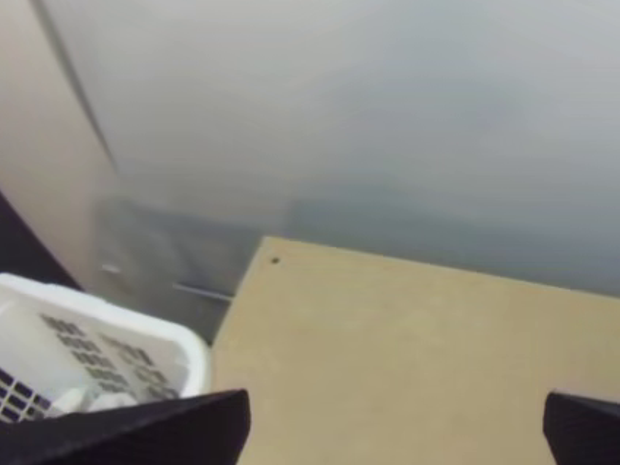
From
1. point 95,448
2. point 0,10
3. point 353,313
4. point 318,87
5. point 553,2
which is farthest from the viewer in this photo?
point 0,10

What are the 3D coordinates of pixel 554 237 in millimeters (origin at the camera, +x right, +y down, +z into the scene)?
(282, 2, 536)

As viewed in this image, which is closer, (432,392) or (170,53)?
(432,392)

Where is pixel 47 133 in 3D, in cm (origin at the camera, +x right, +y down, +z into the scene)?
(-47.8, -18.3, 81.4)

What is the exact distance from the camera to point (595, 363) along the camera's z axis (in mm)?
360

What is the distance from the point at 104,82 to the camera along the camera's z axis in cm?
64.3

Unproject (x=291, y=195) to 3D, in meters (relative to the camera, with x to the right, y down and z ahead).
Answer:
(-0.025, -0.050, 0.673)

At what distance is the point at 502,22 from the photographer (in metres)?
0.377

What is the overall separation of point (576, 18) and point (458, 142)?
18.5 centimetres

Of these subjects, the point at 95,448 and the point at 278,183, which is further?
the point at 278,183

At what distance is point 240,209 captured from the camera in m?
0.753

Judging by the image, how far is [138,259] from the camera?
3.475ft

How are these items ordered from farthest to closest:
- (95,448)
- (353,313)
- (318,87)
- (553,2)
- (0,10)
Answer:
(0,10) → (318,87) → (353,313) → (553,2) → (95,448)

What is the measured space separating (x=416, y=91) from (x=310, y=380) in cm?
28.7

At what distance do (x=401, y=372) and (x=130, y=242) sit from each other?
76.0 centimetres

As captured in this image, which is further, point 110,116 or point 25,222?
point 25,222

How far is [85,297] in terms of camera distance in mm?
514

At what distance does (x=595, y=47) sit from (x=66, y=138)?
0.795 m

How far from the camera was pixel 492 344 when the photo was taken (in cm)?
39.5

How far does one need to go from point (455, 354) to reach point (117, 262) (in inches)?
36.87

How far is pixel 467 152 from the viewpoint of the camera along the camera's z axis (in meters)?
0.501

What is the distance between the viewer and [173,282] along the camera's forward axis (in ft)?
3.527

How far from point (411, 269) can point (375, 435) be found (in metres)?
0.159
